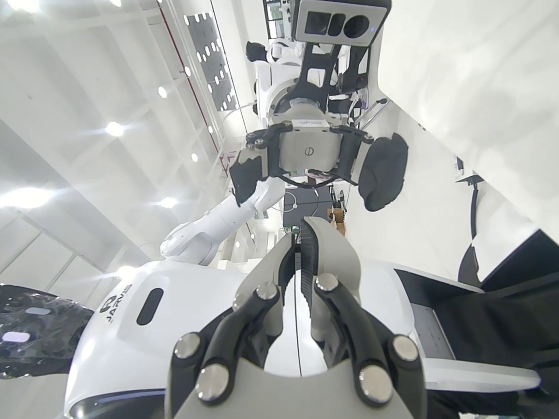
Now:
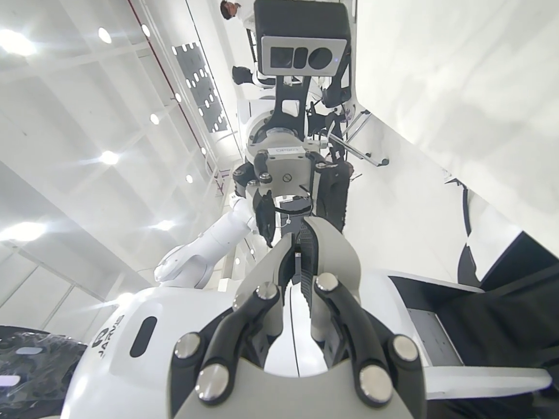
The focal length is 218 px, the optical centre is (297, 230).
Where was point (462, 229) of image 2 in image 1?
[467, 231]
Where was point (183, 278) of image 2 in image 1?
[188, 254]
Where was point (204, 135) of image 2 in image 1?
[212, 113]
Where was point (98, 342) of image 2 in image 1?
[106, 308]
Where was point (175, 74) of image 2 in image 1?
[186, 46]
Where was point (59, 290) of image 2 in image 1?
[61, 258]
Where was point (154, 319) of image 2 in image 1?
[161, 290]
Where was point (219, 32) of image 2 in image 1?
[234, 4]
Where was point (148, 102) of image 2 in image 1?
[156, 73]
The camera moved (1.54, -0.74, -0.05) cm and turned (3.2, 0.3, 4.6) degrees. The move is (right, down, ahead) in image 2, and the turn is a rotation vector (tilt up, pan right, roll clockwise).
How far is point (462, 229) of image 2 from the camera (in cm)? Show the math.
In image 1: (467, 231)
Lens distortion: small
Without the rotation = (467, 231) rotated by (-3.2, -0.3, -4.6) degrees = (465, 230)
Shift in x = 465 − 462 = 3 px, too small to triangulate
Depth ≈ 121.2 cm
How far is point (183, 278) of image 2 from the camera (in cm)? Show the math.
In image 1: (188, 254)
Lens distortion: small
Without the rotation = (188, 254) rotated by (-3.2, -0.3, -4.6) degrees = (188, 275)
Shift in x = 188 − 183 = 5 px, too small to triangulate
Depth ≈ 54.0 cm
